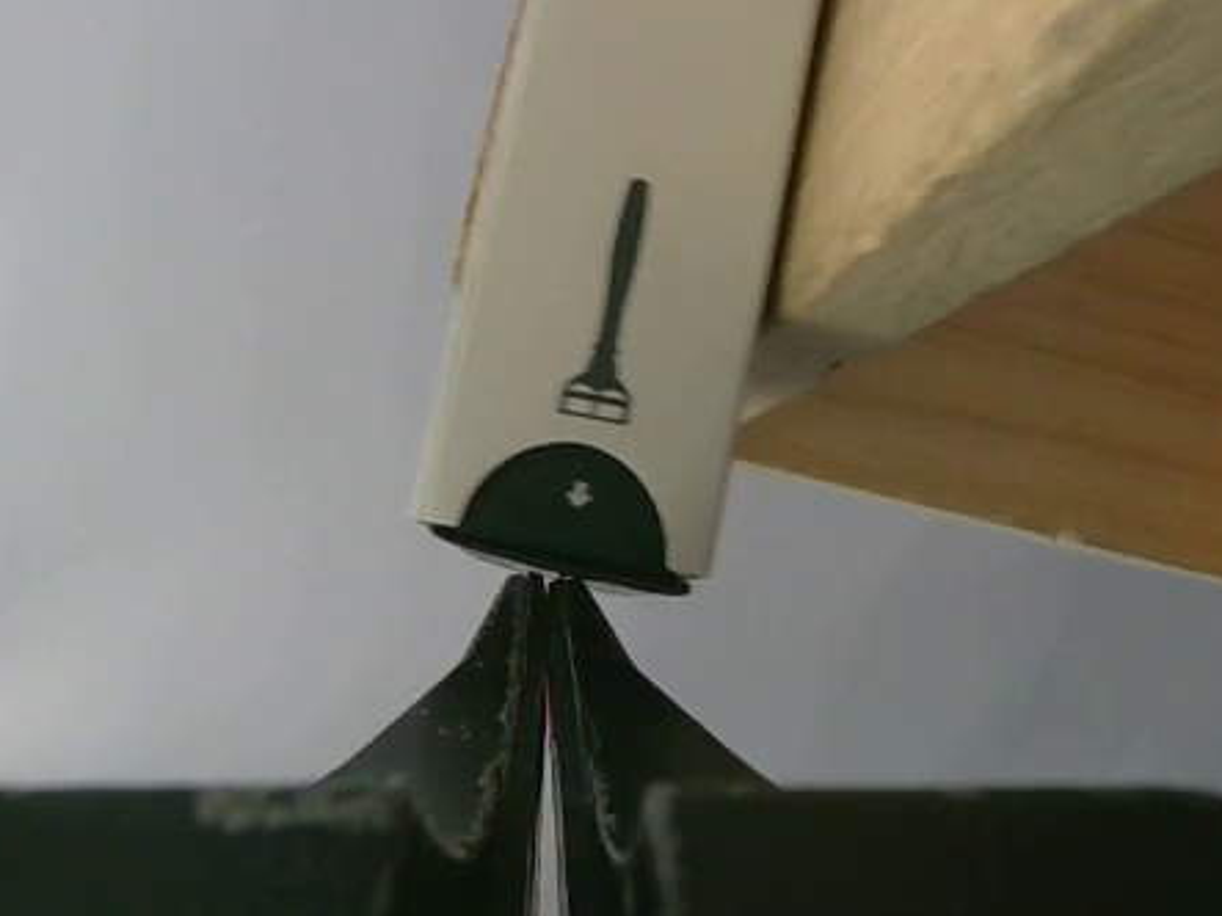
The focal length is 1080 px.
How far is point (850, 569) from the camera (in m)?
0.537
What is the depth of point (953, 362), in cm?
26.0
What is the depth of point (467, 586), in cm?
56.9
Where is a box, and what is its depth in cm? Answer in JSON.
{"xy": [624, 205], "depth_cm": 12.0}
